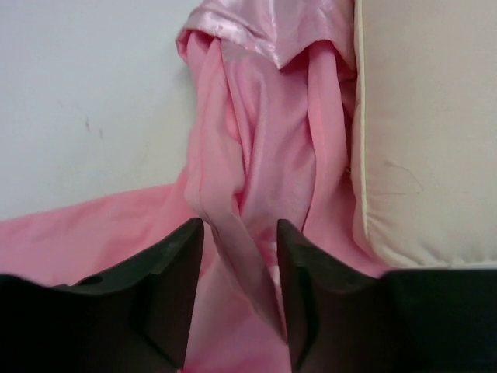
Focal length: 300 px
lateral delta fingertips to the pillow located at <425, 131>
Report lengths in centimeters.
11.3 centimeters right
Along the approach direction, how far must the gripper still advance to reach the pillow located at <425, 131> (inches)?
2.2 inches
